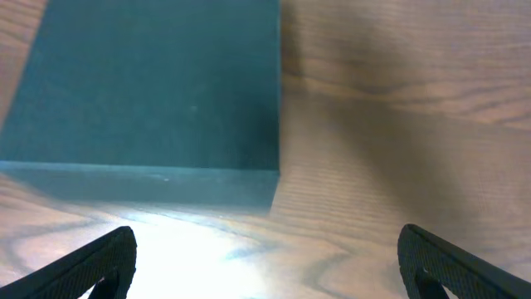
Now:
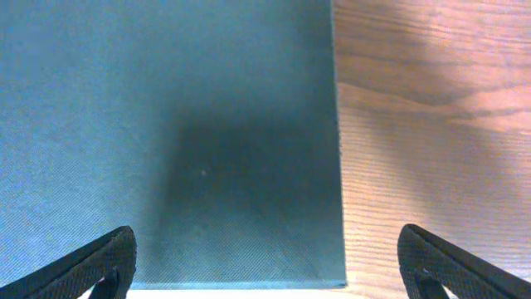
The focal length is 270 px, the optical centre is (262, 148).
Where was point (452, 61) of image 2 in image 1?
[388, 62]
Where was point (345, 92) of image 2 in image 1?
[307, 83]
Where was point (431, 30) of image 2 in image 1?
[371, 40]
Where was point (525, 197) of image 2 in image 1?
[450, 165]
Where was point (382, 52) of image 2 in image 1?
[335, 56]
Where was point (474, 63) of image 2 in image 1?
[406, 64]
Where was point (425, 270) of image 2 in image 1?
on the gripper
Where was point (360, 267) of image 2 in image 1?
[319, 214]
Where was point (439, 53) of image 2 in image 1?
[378, 57]
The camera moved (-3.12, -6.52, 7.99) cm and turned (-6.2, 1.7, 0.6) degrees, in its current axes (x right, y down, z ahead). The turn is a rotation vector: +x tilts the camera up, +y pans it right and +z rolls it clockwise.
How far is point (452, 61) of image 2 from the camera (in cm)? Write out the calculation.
In image 1: (388, 62)
Lens distortion: small
Corrected for the turn = (388, 62) rotated by (6.2, -1.7, -0.6) degrees = (382, 29)
Shift in x = 382 - 452 = -70 px
Pixels from centre = 382 - 262 = 120 px
Depth = (focal length * move right - pixels from centre * move ahead) / shift = (270 * (-3.12) - 120 * 7.99) / (-70) = (-842.4 - 958.8) / (-70) = -1801.2 / (-70) = 25.7 cm
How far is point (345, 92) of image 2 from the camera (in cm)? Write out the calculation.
In image 1: (307, 83)
Lens distortion: small
Corrected for the turn = (307, 83) rotated by (6.2, -1.7, -0.6) degrees = (299, 51)
Shift in x = 299 - 345 = -46 px
Pixels from centre = 299 - 262 = 37 px
Depth = (focal length * move right - pixels from centre * move ahead) / shift = (270 * (-3.12) - 37 * 7.99) / (-46) = (-842.4 - 295.63) / (-46) = -1138.03 / (-46) = 24.7 cm
